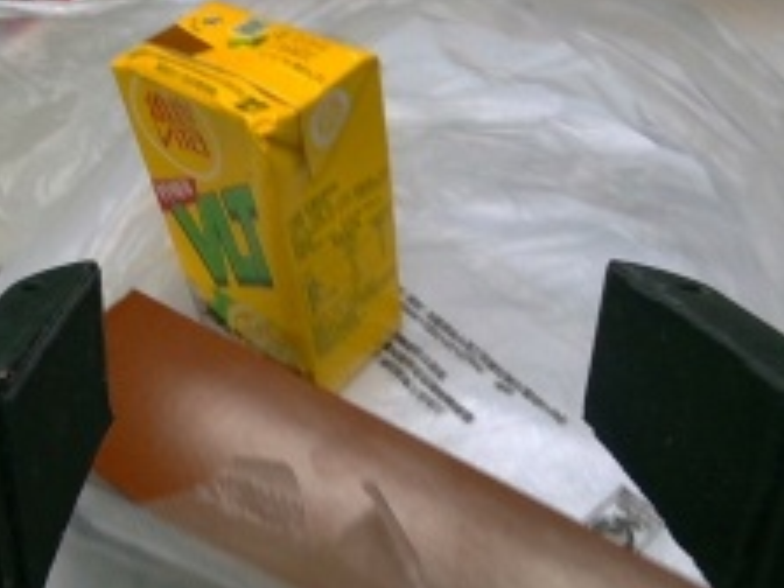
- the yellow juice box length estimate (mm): 118
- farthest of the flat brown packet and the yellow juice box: yellow juice box
